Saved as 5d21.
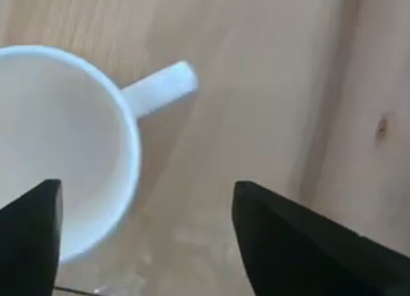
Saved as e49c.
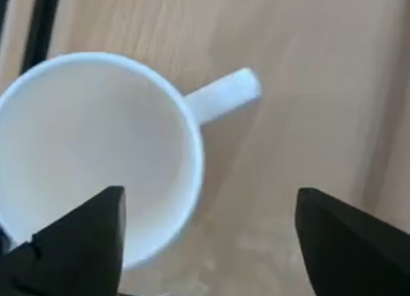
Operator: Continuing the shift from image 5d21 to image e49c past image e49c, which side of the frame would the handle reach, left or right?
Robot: right
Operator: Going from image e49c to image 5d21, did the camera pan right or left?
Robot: right
